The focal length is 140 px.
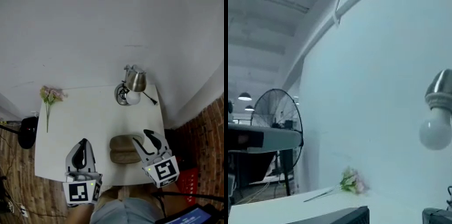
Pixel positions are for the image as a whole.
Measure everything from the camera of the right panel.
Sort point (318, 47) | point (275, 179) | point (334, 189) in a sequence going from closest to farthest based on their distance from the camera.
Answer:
1. point (334, 189)
2. point (318, 47)
3. point (275, 179)

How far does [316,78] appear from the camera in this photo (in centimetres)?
149.5

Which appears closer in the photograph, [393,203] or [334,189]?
[393,203]

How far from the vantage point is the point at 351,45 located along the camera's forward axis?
3.159 feet

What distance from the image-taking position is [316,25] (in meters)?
1.72

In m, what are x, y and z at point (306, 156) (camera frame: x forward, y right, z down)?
(1.525, -0.373, 0.467)

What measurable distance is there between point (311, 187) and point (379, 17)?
153.6 cm

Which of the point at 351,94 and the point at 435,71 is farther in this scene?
the point at 351,94

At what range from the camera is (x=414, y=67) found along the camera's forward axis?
0.48 meters

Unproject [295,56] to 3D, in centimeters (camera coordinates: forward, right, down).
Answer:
(252.5, -80.0, -95.6)

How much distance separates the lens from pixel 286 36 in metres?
3.72

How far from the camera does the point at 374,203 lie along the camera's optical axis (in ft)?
1.50

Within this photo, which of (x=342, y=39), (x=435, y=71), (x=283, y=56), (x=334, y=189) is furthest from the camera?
(x=283, y=56)

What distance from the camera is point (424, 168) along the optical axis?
0.37m

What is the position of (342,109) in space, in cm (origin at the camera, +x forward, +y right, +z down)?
(91.0, 1.6, -1.7)

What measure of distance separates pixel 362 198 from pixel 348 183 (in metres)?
0.10

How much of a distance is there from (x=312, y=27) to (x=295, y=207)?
2.04m

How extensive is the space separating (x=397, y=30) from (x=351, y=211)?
73.6 centimetres

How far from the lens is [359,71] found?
0.81 m

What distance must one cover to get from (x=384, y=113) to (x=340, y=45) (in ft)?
2.59

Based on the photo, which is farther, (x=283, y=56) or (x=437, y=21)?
(x=283, y=56)

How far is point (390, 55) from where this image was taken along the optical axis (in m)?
0.61

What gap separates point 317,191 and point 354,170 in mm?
228
